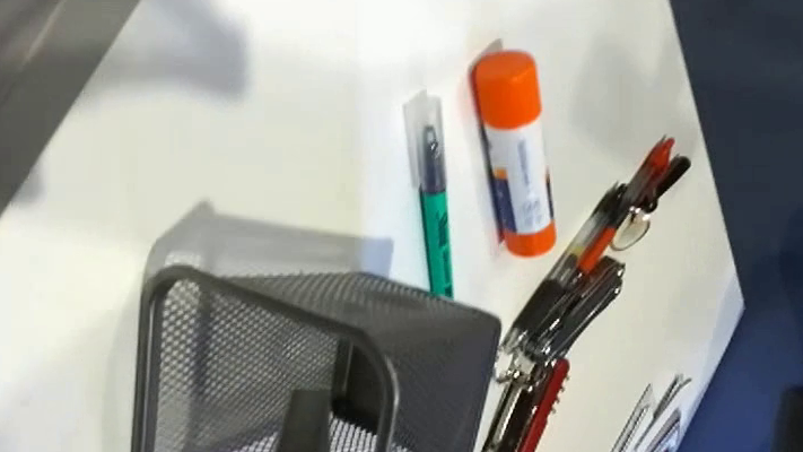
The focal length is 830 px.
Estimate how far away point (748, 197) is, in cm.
95.5
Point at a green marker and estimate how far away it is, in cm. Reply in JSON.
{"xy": [433, 175], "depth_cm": 36.3}
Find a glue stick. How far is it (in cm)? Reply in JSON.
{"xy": [504, 74], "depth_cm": 36.4}
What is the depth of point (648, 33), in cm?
49.0
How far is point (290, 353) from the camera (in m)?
0.33
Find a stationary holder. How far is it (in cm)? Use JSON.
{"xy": [268, 348], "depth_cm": 32.4}
